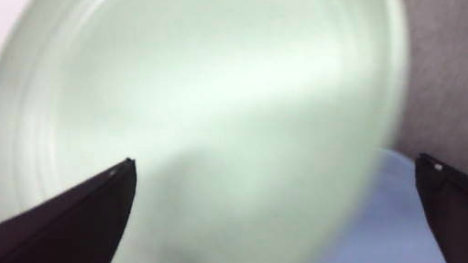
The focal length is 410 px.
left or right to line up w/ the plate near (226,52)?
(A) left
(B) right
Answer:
A
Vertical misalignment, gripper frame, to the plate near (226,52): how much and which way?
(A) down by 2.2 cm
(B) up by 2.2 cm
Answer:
B
